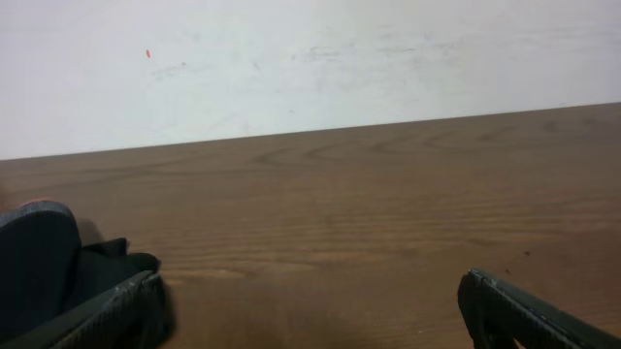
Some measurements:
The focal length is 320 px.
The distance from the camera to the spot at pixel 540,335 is 6.4 centimeters.
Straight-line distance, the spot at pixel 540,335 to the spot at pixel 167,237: 38.3 centimeters.
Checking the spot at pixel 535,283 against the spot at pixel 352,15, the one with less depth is the spot at pixel 535,283.
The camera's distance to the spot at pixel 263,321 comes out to 27.2 centimeters.
